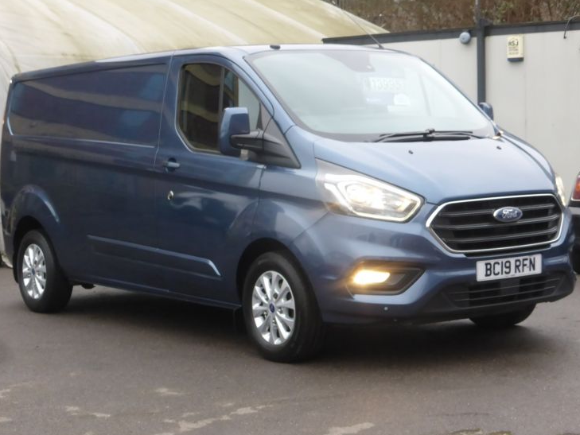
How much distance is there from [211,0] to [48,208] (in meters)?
15.6

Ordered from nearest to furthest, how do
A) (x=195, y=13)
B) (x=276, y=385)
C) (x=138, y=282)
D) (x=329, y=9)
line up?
(x=276, y=385) < (x=138, y=282) < (x=195, y=13) < (x=329, y=9)

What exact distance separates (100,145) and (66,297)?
1.61 meters

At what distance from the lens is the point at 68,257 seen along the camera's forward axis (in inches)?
395

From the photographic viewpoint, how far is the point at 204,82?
342 inches

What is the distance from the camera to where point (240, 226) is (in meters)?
8.00

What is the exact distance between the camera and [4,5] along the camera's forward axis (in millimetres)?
17163

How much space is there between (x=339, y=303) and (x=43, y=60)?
32.5ft

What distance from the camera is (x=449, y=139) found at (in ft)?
26.6

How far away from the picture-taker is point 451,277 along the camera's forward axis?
23.9 ft

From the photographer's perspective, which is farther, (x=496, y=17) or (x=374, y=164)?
(x=496, y=17)

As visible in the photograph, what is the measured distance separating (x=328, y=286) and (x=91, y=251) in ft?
9.36

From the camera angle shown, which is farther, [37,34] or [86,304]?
[37,34]

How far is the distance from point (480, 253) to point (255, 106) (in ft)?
5.82

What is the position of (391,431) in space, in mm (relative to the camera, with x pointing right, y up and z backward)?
(471, -997, -5986)

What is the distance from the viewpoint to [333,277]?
24.1 feet

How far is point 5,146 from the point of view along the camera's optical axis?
11.0 m

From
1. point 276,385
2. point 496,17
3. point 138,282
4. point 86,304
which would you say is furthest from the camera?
point 496,17

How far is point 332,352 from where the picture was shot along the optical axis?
8154 mm

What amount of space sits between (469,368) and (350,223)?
1.10 meters

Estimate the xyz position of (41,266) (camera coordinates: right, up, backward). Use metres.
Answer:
(-2.02, -0.39, -10.45)

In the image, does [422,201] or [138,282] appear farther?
[138,282]

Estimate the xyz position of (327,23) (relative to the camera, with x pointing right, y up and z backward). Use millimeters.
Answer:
(800, 4154, -27528)
